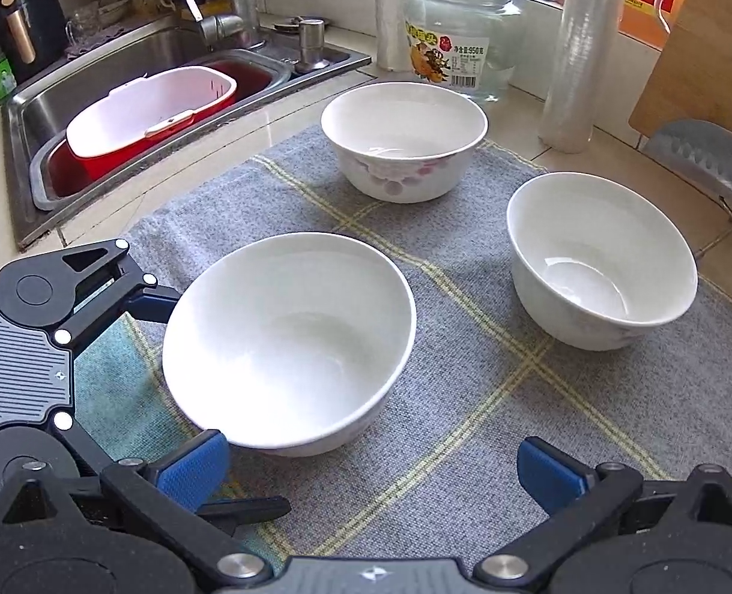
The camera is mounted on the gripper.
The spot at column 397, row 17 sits 41.2 centimetres from the camera.
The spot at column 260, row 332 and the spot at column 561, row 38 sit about 32.1 centimetres from each other.
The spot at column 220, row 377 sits 19.8 centimetres from the camera.
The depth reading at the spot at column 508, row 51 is 35.3 centimetres.
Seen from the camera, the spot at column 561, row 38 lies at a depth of 29.4 centimetres.
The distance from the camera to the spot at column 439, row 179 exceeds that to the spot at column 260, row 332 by 5.1 centimetres.
